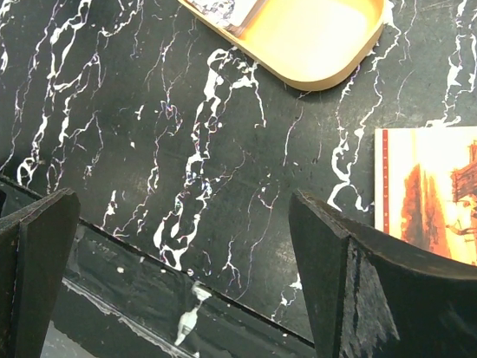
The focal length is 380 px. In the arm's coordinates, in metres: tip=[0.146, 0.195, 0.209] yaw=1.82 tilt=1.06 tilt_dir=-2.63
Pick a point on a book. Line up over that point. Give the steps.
Book: at (472, 182)
Spot straight below the gripper: (287, 199)
Error right in the picture ≈ 0.132 m
Error up in the picture ≈ 0.010 m
Picture right, in the arm's axes = (cos(yaw), sin(yaw)) = (cos(1.82), sin(1.82)) = (-0.247, 0.969)
Picture up, in the arm's axes = (-sin(yaw), cos(yaw)) = (-0.969, -0.247)
Move = error right × picture right + error up × picture up = 0.132 × (-0.247, 0.969) + 0.010 × (-0.969, -0.247) = (-0.042, 0.125) m
New position = tip + move = (0.146, 0.195) + (-0.042, 0.125) = (0.104, 0.320) m
Distance to move = √((-0.042)² + 0.125²) = 0.132 m
Lined up before the move (within 0.02 m)? 0.132 ≥ 0.02, so no
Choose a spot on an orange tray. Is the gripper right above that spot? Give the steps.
Orange tray: at (311, 33)
Spot straight below the gripper: (287, 199)
Error right in the picture ≈ 0.029 m
Error up in the picture ≈ 0.143 m
Picture right, in the arm's axes = (cos(yaw), sin(yaw)) = (cos(1.82), sin(1.82)) = (-0.247, 0.969)
Picture up, in the arm's axes = (-sin(yaw), cos(yaw)) = (-0.969, -0.247)
Move = error right × picture right + error up × picture up = 0.029 × (-0.247, 0.969) + 0.143 × (-0.969, -0.247) = (-0.146, -0.007) m
New position = tip + move = (0.146, 0.195) + (-0.146, -0.007) = (0.000, 0.188) m
Distance to move = √((-0.146)² + (-0.007)²) = 0.146 m
Lined up (within 0.02 m)? 0.146 ≥ 0.02, so no
